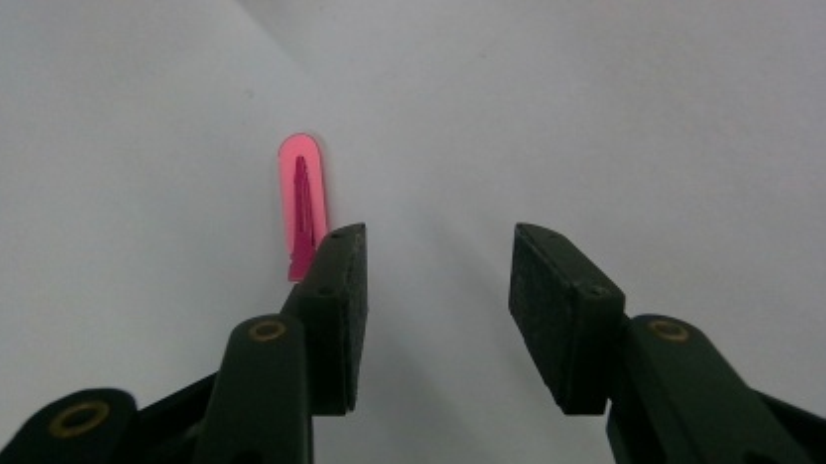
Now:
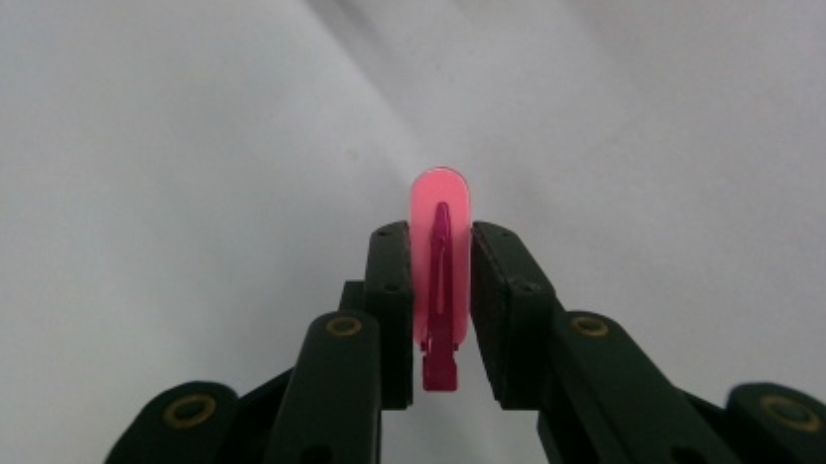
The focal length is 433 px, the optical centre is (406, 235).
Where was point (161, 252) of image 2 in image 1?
[83, 201]
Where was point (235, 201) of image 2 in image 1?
[147, 148]
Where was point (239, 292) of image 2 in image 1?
[152, 230]
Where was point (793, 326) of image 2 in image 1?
[661, 214]
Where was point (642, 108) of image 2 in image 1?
[505, 29]
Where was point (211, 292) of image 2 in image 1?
[128, 233]
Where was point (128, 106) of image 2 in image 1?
[51, 72]
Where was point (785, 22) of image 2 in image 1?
out of view
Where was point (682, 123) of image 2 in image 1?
[542, 39]
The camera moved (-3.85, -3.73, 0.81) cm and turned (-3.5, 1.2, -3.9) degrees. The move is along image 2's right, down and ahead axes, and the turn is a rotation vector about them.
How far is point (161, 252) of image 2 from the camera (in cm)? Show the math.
Same point in image 1: (83, 201)
Lens distortion: small
Corrected for the turn = (83, 201) rotated by (3.5, -1.2, 3.9) degrees = (70, 151)
Shift in y = 151 - 252 = -101 px
Pixels from centre = 151 - 235 = -84 px
Depth = (focal length * move down - pixels from centre * move ahead) / shift = (433 * (-3.73) - (-84) * 0.81) / (-101) = (-1615.09 - (-68.04)) / (-101) = -1547.05 / (-101) = 15.3 cm
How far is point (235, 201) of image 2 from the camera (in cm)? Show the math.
Same point in image 1: (147, 148)
Lens distortion: small
Corrected for the turn = (147, 148) rotated by (3.5, -1.2, 3.9) degrees = (138, 100)
Shift in y = 100 - 201 = -101 px
Pixels from centre = 100 - 235 = -135 px
Depth = (focal length * move down - pixels from centre * move ahead) / shift = (433 * (-3.73) - (-135) * 0.81) / (-101) = (-1615.09 - (-109.35)) / (-101) = -1505.74 / (-101) = 14.9 cm
